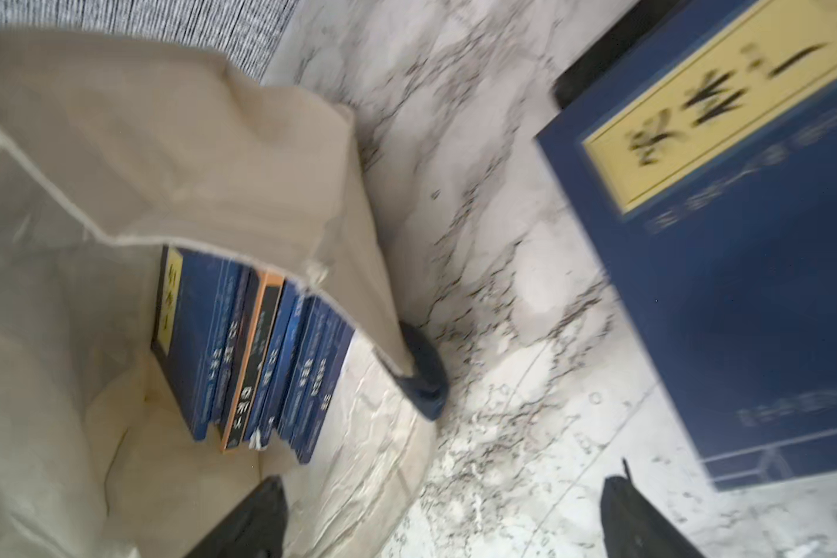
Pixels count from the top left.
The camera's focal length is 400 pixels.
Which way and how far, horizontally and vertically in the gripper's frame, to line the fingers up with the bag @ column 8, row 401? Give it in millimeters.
Go 252mm left and 69mm down.
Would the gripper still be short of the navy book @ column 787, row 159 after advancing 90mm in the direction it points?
no
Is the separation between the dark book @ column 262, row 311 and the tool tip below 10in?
yes
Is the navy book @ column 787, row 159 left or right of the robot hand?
right
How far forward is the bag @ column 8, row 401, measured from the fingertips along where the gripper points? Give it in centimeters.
That'd be 10.8cm.
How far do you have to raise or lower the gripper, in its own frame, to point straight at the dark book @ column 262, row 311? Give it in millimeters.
Move the gripper 50mm down.
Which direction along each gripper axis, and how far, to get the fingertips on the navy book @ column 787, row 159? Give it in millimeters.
It's 85mm right, 69mm up and 40mm forward.
